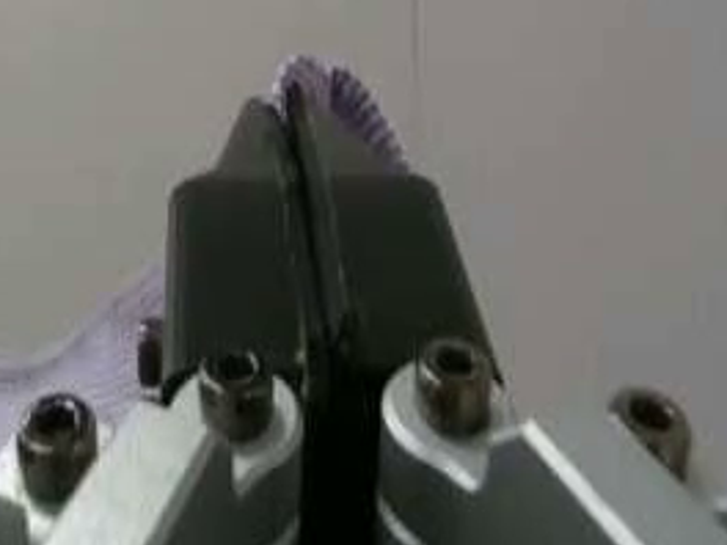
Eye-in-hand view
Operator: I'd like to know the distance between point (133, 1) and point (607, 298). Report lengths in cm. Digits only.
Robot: 50.8
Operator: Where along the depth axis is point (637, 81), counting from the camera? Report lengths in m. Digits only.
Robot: 0.580
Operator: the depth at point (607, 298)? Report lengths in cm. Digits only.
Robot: 58.5
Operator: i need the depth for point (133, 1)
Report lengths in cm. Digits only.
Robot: 85.6
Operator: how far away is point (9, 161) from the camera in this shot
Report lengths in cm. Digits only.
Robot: 97.0
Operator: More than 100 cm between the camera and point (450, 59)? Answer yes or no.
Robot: no
